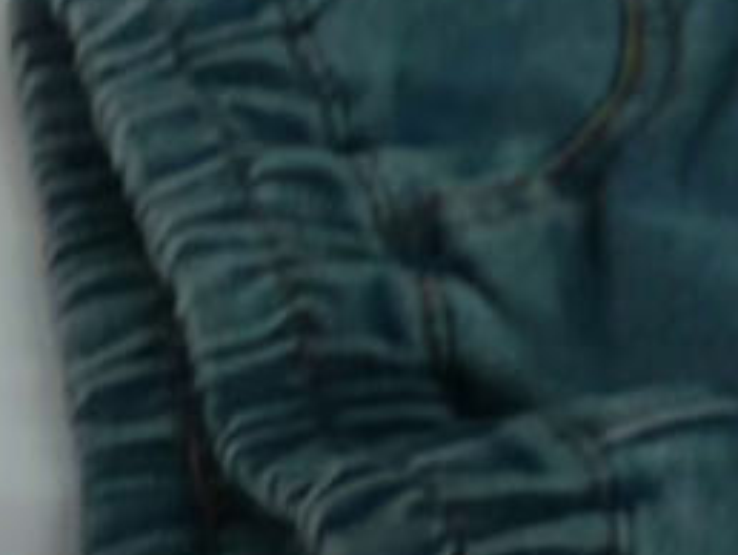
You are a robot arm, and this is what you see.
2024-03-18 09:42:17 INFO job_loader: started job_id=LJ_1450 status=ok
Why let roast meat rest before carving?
Resting helps the meat hold on to its juices when it is cut.
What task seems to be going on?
Possibly handling or folding clothes
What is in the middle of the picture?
It is a blue-green denim garment with an elastic waistband.
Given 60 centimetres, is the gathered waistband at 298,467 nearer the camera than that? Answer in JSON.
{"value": true}
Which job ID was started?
LJ_1450
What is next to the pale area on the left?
Dark, ruffled fabric
